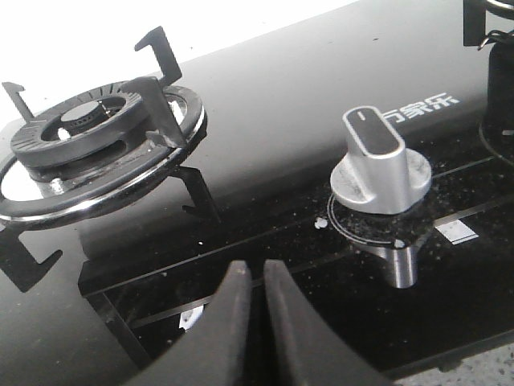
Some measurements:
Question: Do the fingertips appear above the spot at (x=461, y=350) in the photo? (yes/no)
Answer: yes

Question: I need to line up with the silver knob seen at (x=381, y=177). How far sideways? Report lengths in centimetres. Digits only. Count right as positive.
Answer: 5.0

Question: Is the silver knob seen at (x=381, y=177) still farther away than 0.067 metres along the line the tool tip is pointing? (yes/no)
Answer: no

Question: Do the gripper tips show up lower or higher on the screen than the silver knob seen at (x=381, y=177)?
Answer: lower

